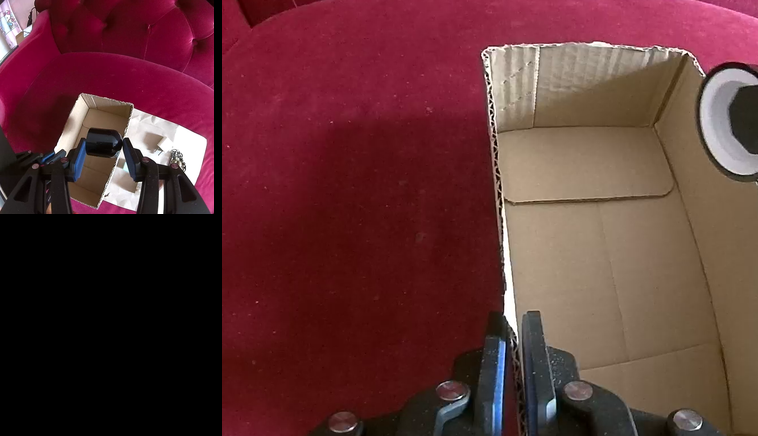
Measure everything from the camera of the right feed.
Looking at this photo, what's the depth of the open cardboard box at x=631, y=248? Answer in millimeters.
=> 180 mm
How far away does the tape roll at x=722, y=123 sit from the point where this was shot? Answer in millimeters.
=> 85 mm
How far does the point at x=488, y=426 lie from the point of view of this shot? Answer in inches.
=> 2.7 in
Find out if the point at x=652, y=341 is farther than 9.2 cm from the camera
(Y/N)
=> Y
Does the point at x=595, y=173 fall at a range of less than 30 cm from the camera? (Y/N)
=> Y
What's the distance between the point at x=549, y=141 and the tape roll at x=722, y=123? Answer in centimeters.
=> 13.3 cm
